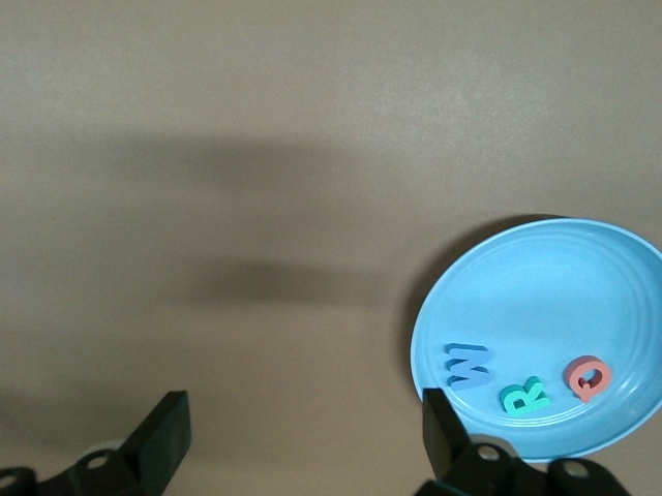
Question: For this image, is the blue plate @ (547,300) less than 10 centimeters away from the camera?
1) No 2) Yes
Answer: 1

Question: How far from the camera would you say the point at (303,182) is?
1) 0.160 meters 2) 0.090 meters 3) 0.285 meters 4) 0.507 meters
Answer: 3

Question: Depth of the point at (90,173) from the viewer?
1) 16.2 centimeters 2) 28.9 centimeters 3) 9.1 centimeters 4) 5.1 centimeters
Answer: 2

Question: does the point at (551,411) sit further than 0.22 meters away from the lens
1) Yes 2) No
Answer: 1

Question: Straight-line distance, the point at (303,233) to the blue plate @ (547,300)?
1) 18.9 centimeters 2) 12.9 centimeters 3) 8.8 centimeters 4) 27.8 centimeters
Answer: 1

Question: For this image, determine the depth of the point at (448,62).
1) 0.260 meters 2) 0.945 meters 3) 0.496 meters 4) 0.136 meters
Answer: 1

